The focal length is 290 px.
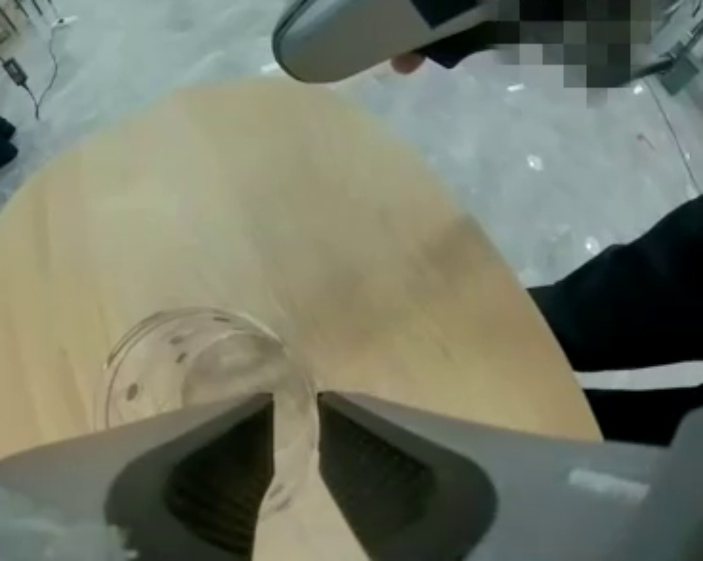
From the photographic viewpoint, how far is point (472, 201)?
763 millimetres

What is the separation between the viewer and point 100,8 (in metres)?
0.92

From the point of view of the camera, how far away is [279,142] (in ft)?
0.71

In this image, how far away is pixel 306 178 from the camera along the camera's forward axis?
21.2 cm

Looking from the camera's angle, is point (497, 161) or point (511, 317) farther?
point (497, 161)

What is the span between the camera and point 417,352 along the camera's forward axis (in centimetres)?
19.1

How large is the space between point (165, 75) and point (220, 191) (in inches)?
42.55

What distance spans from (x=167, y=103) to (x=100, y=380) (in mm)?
260

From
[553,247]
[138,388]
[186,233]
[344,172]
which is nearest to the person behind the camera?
[138,388]

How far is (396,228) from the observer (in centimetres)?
21.3

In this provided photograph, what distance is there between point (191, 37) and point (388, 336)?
1.44m

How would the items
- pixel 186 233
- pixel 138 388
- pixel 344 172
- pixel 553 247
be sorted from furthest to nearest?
pixel 553 247 → pixel 344 172 → pixel 186 233 → pixel 138 388

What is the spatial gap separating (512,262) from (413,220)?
0.64 meters

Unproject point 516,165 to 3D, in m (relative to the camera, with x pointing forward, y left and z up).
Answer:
(0.827, -0.526, 0.341)

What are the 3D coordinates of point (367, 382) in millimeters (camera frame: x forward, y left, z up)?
(181, -11, -64)

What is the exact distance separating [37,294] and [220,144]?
0.21 metres

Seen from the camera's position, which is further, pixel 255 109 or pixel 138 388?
pixel 255 109

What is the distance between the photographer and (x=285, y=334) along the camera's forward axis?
180 millimetres

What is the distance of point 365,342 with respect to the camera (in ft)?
0.61

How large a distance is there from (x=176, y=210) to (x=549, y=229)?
93.1cm

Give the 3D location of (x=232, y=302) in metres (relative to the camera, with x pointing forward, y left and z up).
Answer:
(0.179, 0.078, -0.016)

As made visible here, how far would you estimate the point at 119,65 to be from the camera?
767 millimetres

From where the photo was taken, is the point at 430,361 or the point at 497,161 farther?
the point at 497,161
